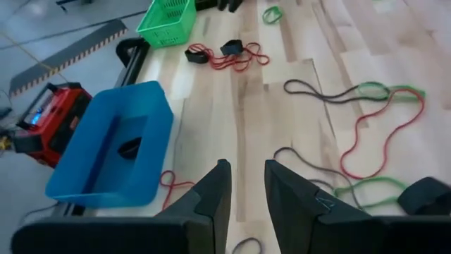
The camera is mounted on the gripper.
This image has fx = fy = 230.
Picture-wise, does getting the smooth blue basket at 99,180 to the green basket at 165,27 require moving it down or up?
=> Up
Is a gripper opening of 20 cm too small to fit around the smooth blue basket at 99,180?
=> No
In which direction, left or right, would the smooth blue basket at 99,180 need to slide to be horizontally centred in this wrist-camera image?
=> Right
